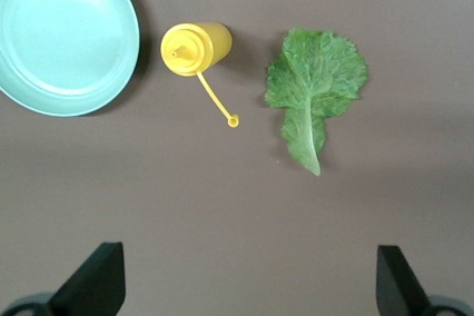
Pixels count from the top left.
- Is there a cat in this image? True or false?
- False.
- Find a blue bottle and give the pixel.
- No blue bottle in this image.
